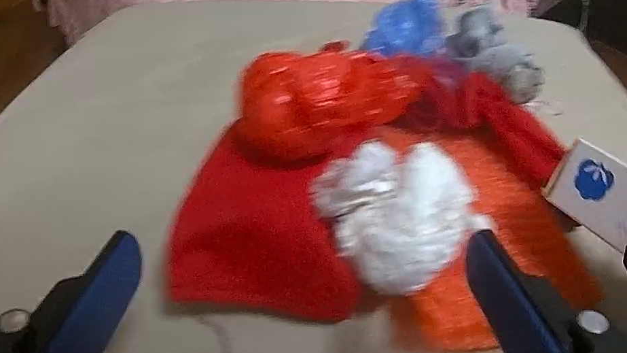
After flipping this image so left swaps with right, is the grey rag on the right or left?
Left
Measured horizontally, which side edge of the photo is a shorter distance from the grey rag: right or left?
Right
